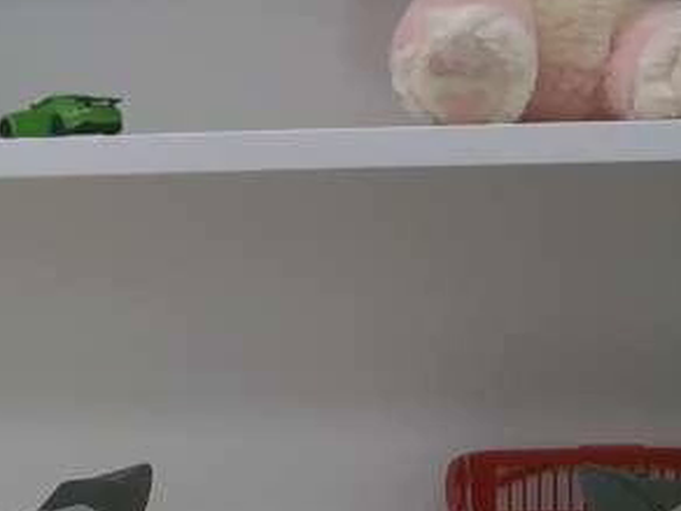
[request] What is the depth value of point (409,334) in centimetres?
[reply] approximately 66.5 cm
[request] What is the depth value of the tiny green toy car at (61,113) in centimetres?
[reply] approximately 48.7 cm
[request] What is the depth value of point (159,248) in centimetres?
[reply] approximately 66.6 cm
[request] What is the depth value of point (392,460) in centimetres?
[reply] approximately 67.7 cm
